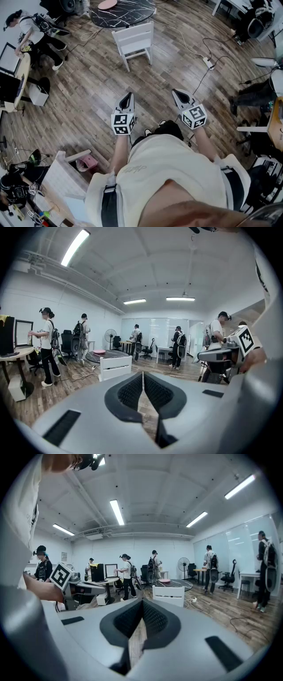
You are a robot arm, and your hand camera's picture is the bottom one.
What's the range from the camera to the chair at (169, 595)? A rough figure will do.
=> Approximately 0.7 m.
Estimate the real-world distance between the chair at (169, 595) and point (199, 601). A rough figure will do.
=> Approximately 1.6 m.
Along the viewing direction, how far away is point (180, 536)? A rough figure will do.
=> Approximately 3.5 m.
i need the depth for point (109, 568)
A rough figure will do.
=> Approximately 2.1 m.
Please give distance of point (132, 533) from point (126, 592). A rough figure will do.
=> Approximately 2.7 m.
